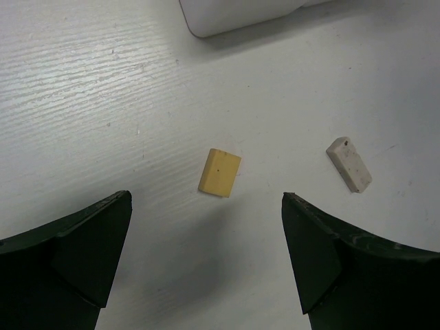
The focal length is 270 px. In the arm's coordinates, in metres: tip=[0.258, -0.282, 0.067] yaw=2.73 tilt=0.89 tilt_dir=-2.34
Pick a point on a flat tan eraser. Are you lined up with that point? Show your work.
Flat tan eraser: at (219, 172)
Spot straight below the gripper: (179, 185)
Offset right in the image ≈ 0.026 m
Offset up in the image ≈ 0.010 m
Image right, in the arm's axes = (cos(yaw), sin(yaw)) = (cos(2.73), sin(2.73)) = (-0.916, 0.400)
Image up, in the arm's axes = (-sin(yaw), cos(yaw)) = (-0.400, -0.916)
Move = offset right * image right + offset up * image up = 0.026 * (-0.916, 0.400) + 0.010 * (-0.400, -0.916) = (-0.028, 0.001) m
Target = tip + move = (0.258, -0.282) + (-0.028, 0.001) = (0.230, -0.281) m
Length of the move = sqrt((-0.028)^2 + 0.001^2) = 0.028 m
Lined up (within 0.02 m)? 0.028 >= 0.02, so no
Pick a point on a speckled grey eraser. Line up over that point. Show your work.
Speckled grey eraser: at (348, 164)
Spot straight below the gripper: (179, 185)
Offset right in the image ≈ 0.153 m
Offset up in the image ≈ 0.014 m
Image right, in the arm's axes = (cos(yaw), sin(yaw)) = (cos(2.73), sin(2.73)) = (-0.916, 0.400)
Image up, in the arm's axes = (-sin(yaw), cos(yaw)) = (-0.400, -0.916)
Move = offset right * image right + offset up * image up = 0.153 * (-0.916, 0.400) + 0.014 * (-0.400, -0.916) = (-0.146, 0.048) m
Target = tip + move = (0.258, -0.282) + (-0.146, 0.048) = (0.112, -0.234) m
Length of the move = sqrt((-0.146)^2 + 0.048^2) = 0.154 m
Lined up before the move (within 0.02 m)? 0.154 >= 0.02, so no
